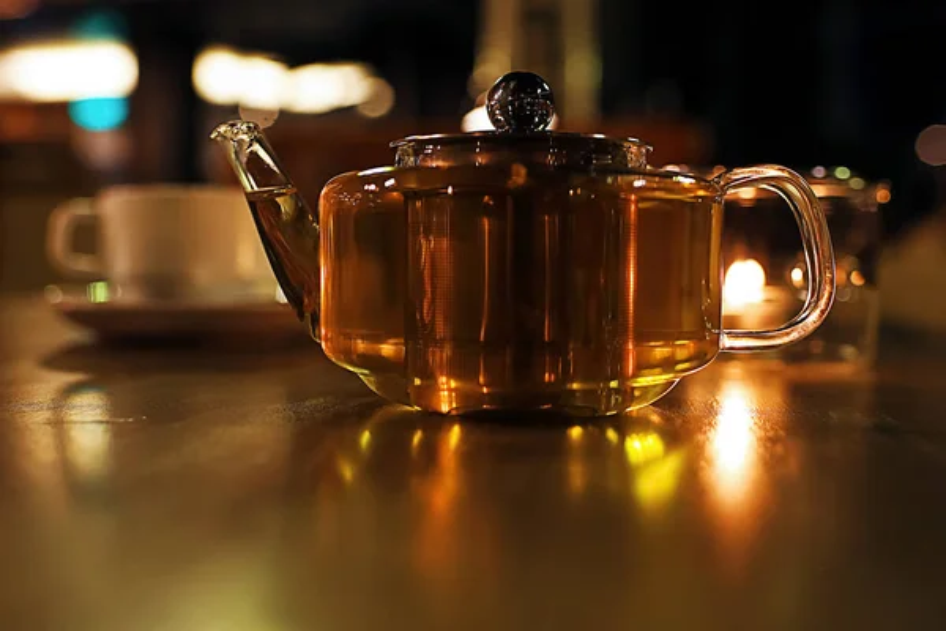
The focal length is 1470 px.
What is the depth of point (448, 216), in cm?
46.3
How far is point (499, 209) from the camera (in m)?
0.458
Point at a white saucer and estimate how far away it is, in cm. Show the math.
Pixel: (175, 317)
Endpoints: (46, 298), (305, 330)
Size in pixels = sqrt((305 - 46)^2 + (330 - 298)^2) = 261 px
True size: about 12.1 cm
Distance from the camera = focal length * true size / size in pixels = 1470 * 12.1 / 261 = 68.1 cm
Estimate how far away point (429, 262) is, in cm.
46.7
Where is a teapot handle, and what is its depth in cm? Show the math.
Pixel: (811, 256)
Endpoints: (784, 168), (792, 341)
Size in pixels = sqrt((792 - 784)^2 + (341 - 168)^2) = 173 px
True size: about 6.0 cm
Distance from the camera = focal length * true size / size in pixels = 1470 * 6.0 / 173 = 51.0 cm
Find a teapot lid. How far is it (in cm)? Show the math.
Pixel: (521, 134)
Endpoints: (391, 144), (650, 147)
Size in pixels = sqrt((650 - 391)^2 + (147 - 144)^2) = 259 px
True size: about 8.4 cm
Distance from the camera = focal length * true size / size in pixels = 1470 * 8.4 / 259 = 47.7 cm
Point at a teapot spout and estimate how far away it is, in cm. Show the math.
Pixel: (276, 215)
Endpoints: (237, 120), (314, 335)
Size in pixels = sqrt((314 - 237)^2 + (335 - 120)^2) = 228 px
True size: about 8.3 cm
Distance from the camera = focal length * true size / size in pixels = 1470 * 8.3 / 228 = 53.5 cm
